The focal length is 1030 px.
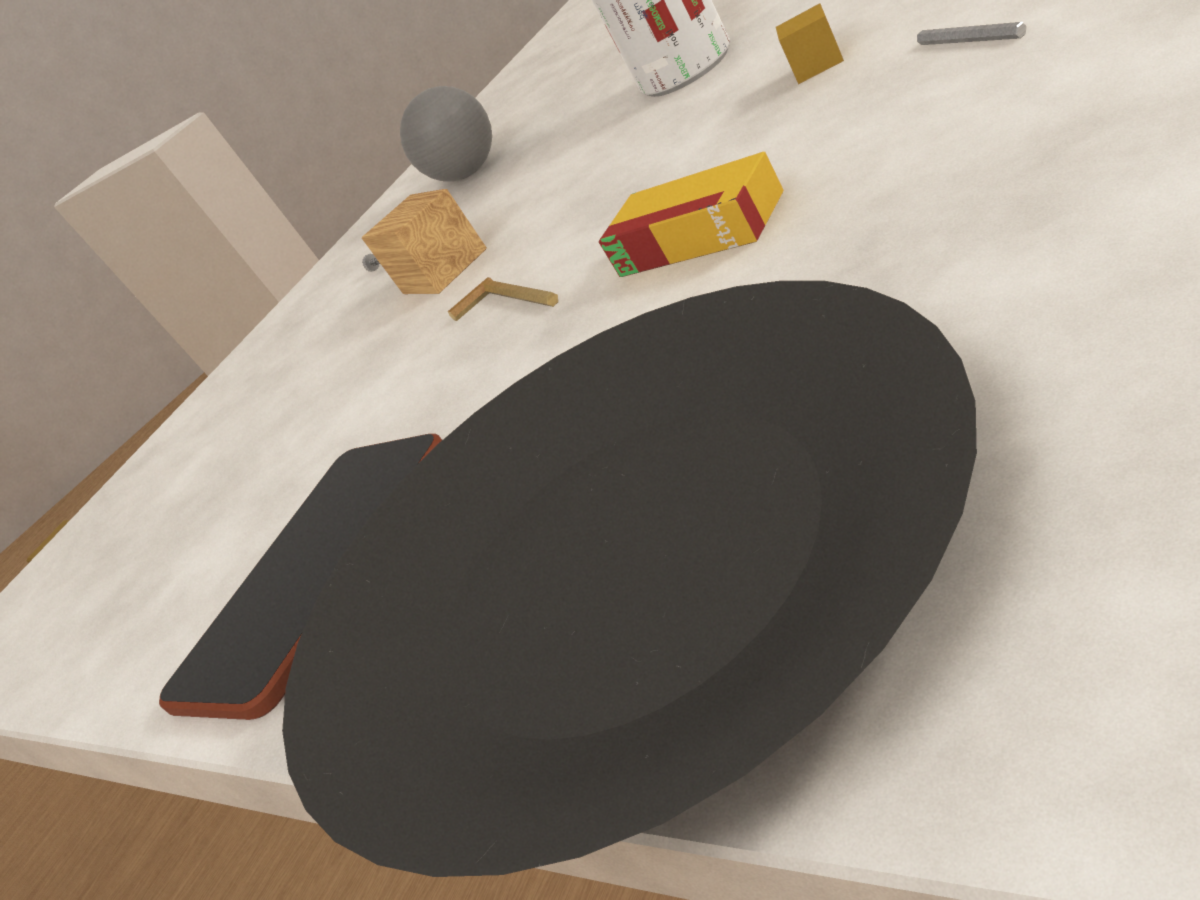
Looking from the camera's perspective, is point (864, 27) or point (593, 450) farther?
point (864, 27)

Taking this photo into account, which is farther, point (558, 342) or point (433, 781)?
point (558, 342)

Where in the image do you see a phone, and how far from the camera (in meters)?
(286, 589), 0.407 meters

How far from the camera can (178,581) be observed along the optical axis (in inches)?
19.22

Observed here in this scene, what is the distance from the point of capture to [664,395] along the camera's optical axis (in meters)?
0.37

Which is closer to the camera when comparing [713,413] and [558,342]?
[713,413]

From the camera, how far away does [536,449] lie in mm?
384

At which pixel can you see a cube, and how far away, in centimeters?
(809,43), 54.4 centimeters

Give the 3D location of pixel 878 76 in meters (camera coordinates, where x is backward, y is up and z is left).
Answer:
(-0.508, 0.184, -0.137)

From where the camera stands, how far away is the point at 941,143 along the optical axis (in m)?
0.42

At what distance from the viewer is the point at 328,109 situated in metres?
3.60

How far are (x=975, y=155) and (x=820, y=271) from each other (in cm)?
7.7

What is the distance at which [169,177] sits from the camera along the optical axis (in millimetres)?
1595

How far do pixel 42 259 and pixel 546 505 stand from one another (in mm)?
3220

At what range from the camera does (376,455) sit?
18.04 inches

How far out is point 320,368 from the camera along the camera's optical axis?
614 mm

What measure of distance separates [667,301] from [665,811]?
0.879ft

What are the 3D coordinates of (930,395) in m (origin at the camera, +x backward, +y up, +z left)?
(-0.276, 0.015, -0.088)

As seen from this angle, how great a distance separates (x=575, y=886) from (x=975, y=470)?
3.139 feet
